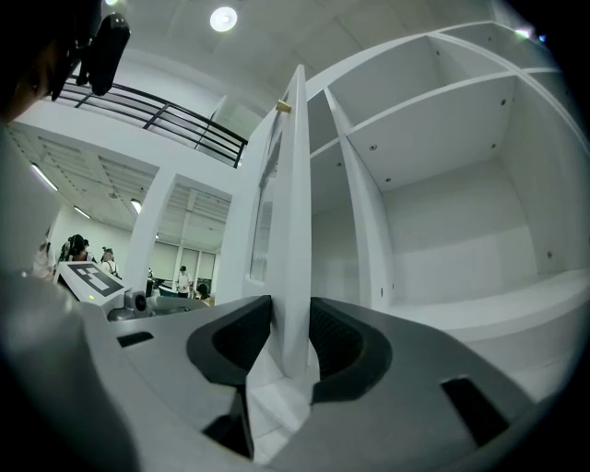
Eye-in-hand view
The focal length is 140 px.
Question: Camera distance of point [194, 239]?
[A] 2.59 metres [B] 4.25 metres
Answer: [B] 4.25 metres

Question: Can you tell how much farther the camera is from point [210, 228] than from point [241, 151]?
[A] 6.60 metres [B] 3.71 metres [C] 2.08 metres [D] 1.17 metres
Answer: [D] 1.17 metres

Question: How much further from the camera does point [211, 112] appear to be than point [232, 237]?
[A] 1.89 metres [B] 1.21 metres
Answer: [B] 1.21 metres

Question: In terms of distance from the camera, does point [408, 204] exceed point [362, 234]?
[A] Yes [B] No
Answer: [A] Yes

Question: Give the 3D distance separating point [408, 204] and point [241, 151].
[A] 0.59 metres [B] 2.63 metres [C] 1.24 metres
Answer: [B] 2.63 metres

